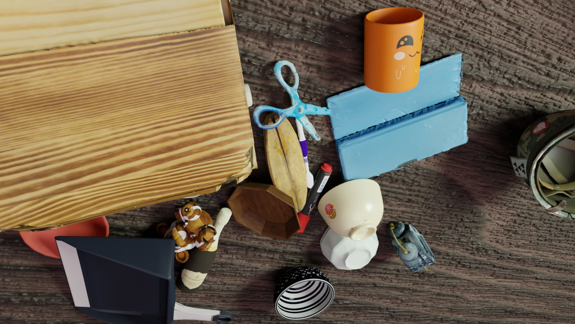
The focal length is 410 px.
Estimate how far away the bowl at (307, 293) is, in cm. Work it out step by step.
Endpoints: (273, 293), (334, 293)
True span: about 12.2 cm
Span in the image = 334 - 273 = 61 px
Distance from the camera = focal length * true span / span in the image = 410 * 12.2 / 61 = 82.0 cm
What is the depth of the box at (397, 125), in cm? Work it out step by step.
Endpoints: (336, 147), (467, 102)
True span: about 22.9 cm
Span in the image = sqrt((467 - 336)^2 + (147 - 102)^2) = 139 px
Distance from the camera = focal length * true span / span in the image = 410 * 22.9 / 139 = 67.5 cm
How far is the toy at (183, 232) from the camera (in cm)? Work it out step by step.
Endpoints: (165, 237), (205, 211)
True span: about 8.0 cm
Span in the image = sqrt((205 - 165)^2 + (237 - 211)^2) = 48 px
Distance from the camera = focal length * true span / span in the image = 410 * 8.0 / 48 = 68.3 cm
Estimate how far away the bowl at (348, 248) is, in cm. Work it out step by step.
Endpoints: (320, 246), (378, 246)
True span: about 11.4 cm
Span in the image = 378 - 320 = 58 px
Distance from the camera = focal length * true span / span in the image = 410 * 11.4 / 58 = 80.6 cm
